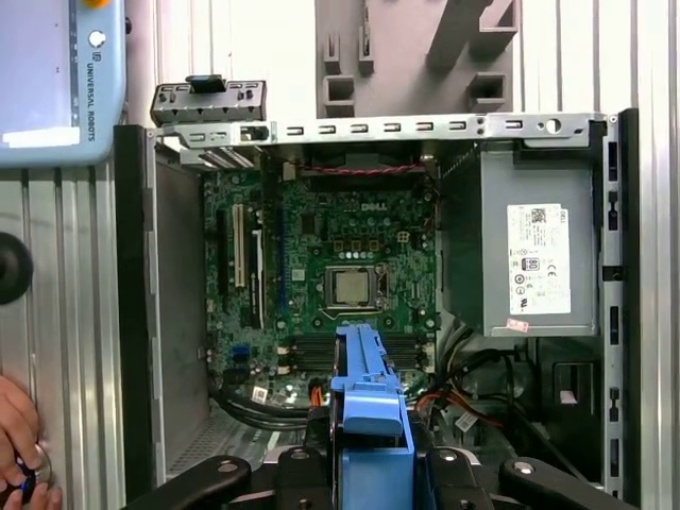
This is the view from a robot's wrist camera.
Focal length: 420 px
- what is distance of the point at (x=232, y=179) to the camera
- 44.4 centimeters
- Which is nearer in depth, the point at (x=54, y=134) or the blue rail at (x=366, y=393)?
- the blue rail at (x=366, y=393)
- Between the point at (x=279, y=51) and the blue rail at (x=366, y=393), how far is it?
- 43.0 centimeters
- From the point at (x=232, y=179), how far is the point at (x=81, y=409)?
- 31.8 centimeters
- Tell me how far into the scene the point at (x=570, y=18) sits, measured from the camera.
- 44.4 centimeters
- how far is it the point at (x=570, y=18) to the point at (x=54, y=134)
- 55.9 centimeters
